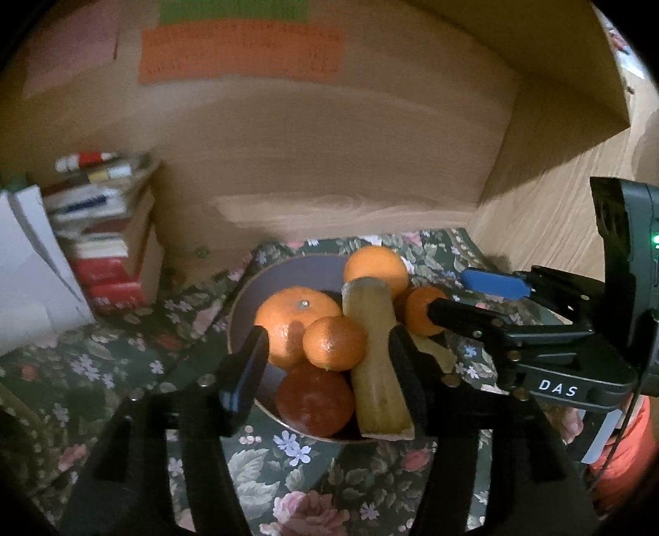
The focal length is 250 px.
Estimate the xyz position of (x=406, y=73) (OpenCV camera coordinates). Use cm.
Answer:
(9.0, -22.4, 22.1)

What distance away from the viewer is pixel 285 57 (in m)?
0.179

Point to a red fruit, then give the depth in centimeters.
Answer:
(315, 398), 12.6 centimeters

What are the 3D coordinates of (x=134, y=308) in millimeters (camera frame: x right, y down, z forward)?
(-173, 37, 173)

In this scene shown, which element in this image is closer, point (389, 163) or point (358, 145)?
point (358, 145)

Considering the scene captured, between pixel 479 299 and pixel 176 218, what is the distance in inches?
15.35

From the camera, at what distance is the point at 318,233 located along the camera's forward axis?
1.094 feet

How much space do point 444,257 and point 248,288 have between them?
29.5 cm

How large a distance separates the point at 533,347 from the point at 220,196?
0.302 meters

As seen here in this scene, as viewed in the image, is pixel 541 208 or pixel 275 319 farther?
pixel 541 208

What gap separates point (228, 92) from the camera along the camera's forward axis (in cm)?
18.5

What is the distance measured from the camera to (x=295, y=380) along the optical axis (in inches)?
5.22

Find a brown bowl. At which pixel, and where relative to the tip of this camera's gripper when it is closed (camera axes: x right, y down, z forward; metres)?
(247, 297), offset (-0.072, -0.008, 0.084)

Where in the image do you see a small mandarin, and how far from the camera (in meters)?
[334, 343], 0.129 meters

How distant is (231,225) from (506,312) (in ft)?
1.237

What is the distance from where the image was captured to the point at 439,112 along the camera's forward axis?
10.56 inches

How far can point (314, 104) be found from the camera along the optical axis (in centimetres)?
22.4

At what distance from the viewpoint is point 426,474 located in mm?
130

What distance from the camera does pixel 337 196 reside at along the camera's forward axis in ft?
1.020

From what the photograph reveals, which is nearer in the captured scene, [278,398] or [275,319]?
[278,398]
